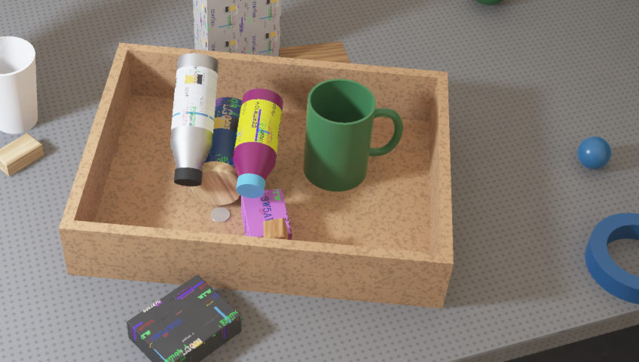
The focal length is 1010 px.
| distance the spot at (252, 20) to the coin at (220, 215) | 27.1 centimeters |
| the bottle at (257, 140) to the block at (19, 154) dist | 28.7 centimeters |
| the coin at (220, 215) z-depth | 114.2 centimeters |
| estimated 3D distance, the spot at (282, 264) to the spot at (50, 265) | 25.4 centimeters |
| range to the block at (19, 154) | 116.8 centimeters |
